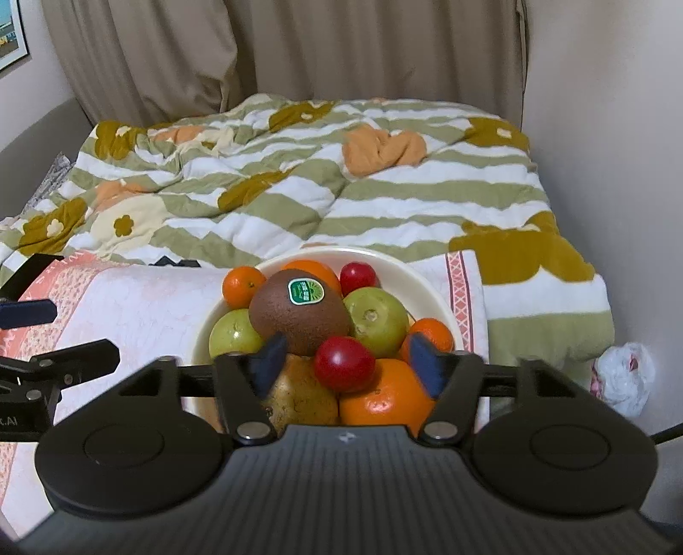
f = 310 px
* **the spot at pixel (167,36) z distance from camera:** 92.2 cm
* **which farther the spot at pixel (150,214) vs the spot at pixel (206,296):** the spot at pixel (150,214)
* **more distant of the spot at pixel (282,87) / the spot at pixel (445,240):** the spot at pixel (282,87)
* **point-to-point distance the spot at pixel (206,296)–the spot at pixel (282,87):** 120.2 cm
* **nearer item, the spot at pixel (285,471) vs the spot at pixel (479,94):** the spot at pixel (285,471)
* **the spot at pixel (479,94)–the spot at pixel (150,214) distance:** 127.3 cm
